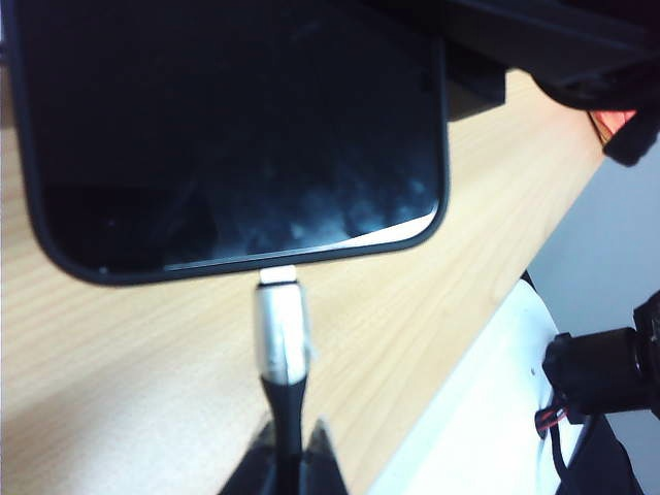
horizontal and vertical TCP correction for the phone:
0 inches to the left / 2 inches up
